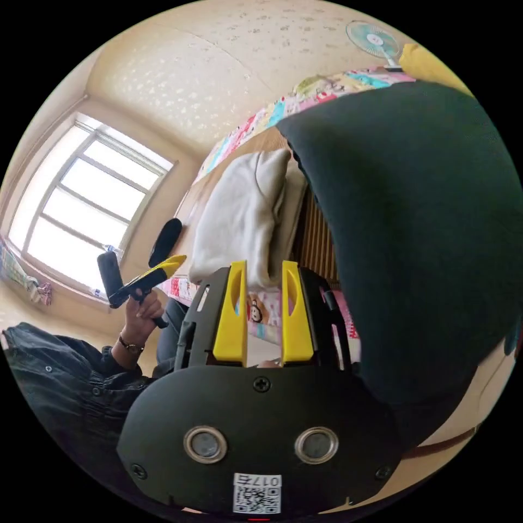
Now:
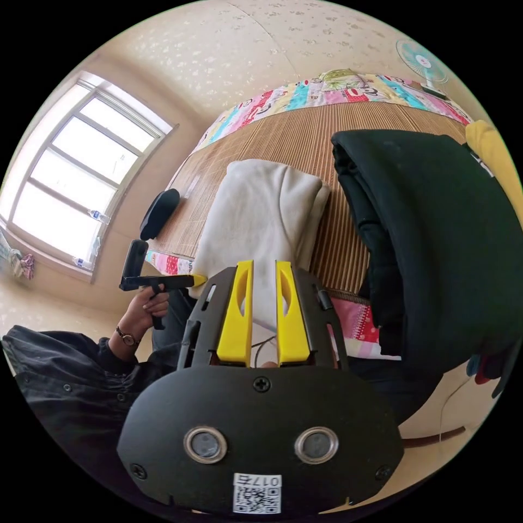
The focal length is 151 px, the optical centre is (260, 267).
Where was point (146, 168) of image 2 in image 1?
[153, 203]
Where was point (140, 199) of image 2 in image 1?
[150, 232]
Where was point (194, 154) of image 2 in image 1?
[193, 186]
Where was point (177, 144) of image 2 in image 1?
[179, 179]
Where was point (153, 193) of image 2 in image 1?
[160, 226]
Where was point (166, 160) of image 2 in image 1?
[170, 195]
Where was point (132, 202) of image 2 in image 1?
[142, 236]
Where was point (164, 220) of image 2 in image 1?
[170, 247]
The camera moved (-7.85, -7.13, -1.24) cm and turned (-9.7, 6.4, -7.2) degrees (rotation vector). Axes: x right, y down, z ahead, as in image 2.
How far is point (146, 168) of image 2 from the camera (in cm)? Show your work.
In image 1: (153, 203)
Lens distortion: too large to triangulate
Depth by eye ≈ 133.4 cm
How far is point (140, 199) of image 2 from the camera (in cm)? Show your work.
In image 1: (150, 232)
Lens distortion: too large to triangulate
Depth by eye ≈ 138.4 cm
